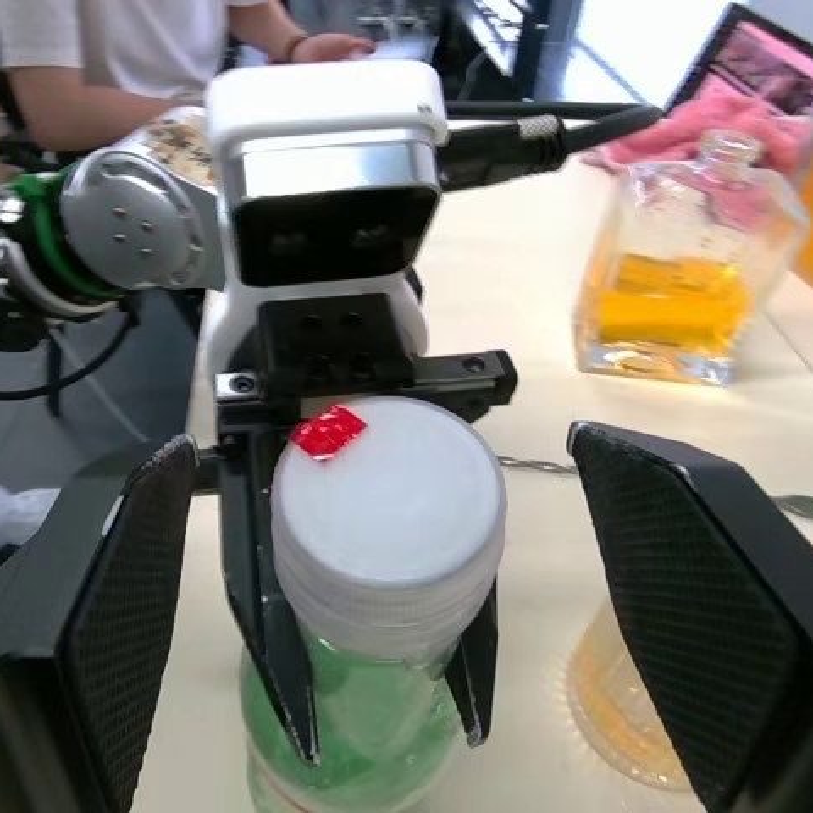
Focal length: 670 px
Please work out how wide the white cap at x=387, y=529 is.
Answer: I'd say 1.2 inches.
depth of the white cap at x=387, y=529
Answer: It's about 3.6 inches away.
